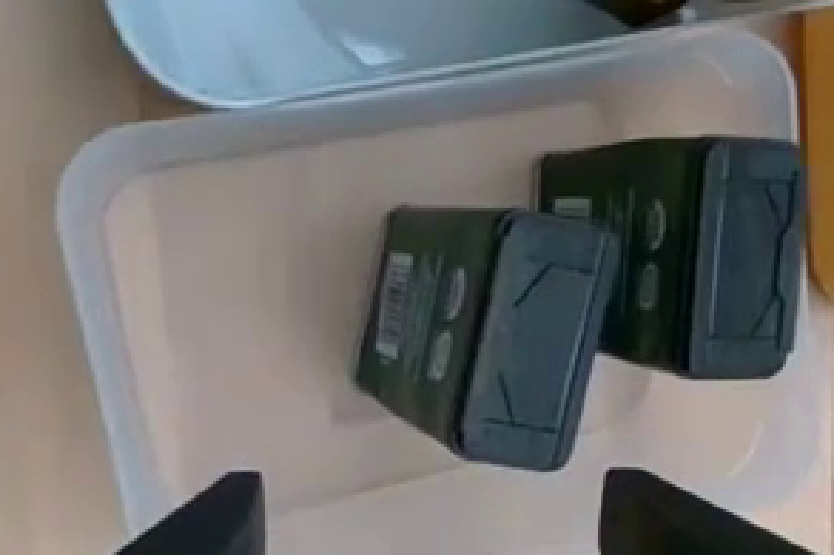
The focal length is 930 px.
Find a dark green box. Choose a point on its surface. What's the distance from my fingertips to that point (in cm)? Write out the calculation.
Where the fingertips would meet: at (432, 517), depth ≈ 10.9 cm
Dark green box: at (493, 274), depth ≈ 20.6 cm
Forward = object depth - fingertip depth = 20.6 - 10.9 = 9.7 cm
Right of the fingertips ≈ 2.3 cm
Down from the fingertips ≈ -3.7 cm
Distance = √(forward² + right² + down²) = √(9.7² + 2.3² + (-3.7)²) = 10.6 cm
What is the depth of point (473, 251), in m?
0.21
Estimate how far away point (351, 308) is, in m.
0.28
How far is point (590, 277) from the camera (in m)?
0.21
